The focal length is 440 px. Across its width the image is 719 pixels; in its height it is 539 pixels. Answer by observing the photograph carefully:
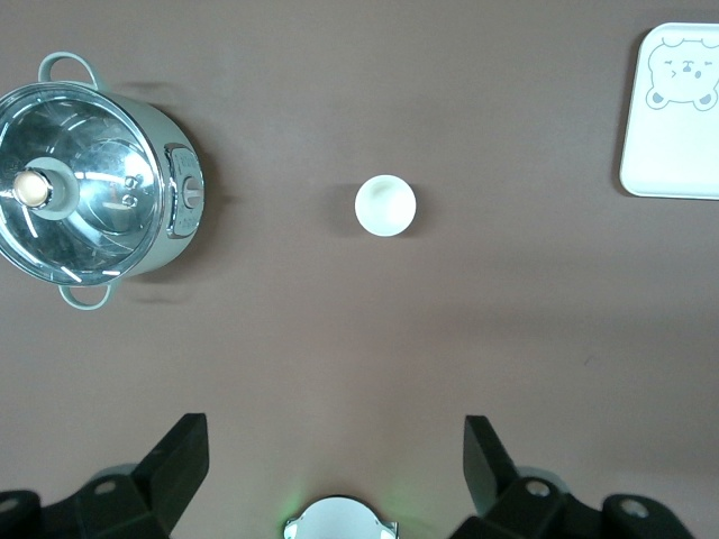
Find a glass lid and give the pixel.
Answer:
(96, 185)

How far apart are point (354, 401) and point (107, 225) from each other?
17.66 inches

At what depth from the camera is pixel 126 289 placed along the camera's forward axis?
68.3 cm

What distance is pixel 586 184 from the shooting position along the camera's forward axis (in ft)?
2.011

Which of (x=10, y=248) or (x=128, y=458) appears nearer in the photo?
(x=10, y=248)

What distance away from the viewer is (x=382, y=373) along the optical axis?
2.249 ft

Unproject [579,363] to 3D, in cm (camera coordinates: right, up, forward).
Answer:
(33.1, -13.6, 66.4)

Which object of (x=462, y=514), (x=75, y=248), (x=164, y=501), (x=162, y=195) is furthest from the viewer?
(x=462, y=514)

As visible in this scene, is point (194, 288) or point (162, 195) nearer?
point (162, 195)

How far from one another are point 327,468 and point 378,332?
253mm

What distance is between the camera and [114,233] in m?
0.602

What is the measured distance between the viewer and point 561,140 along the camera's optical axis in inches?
23.79

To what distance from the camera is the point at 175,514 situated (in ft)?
0.415

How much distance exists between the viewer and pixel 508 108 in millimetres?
600

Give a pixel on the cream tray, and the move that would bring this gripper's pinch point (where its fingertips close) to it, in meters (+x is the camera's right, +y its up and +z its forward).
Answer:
[675, 111], offset (0.434, 0.283, 0.421)

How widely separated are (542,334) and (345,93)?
457mm

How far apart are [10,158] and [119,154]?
12.0cm

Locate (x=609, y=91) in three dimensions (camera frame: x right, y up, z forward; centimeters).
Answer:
(33.6, 24.9, 58.8)

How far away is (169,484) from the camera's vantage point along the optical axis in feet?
0.405
